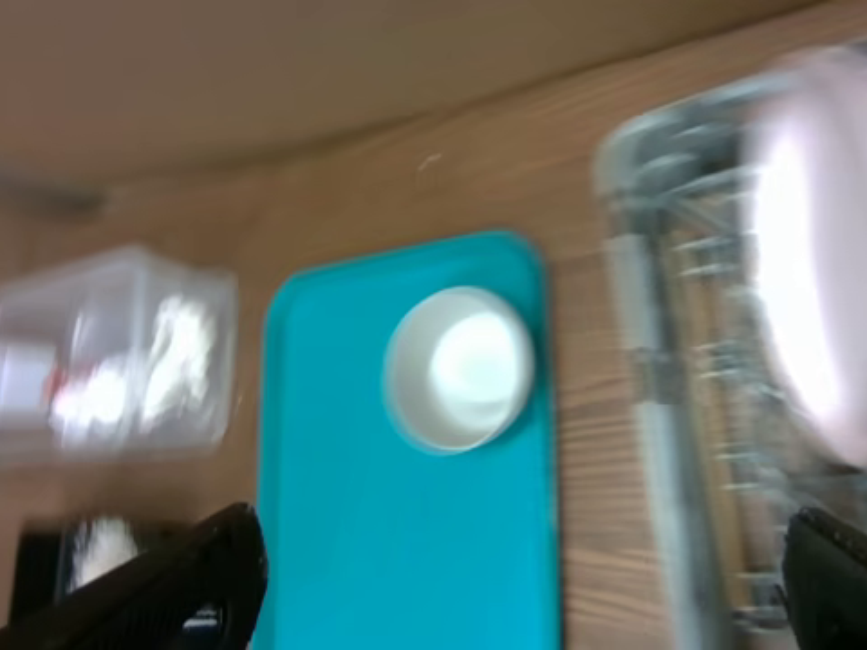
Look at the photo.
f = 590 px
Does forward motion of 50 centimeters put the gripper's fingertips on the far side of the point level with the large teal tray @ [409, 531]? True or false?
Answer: true
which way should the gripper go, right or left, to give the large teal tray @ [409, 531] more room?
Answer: right
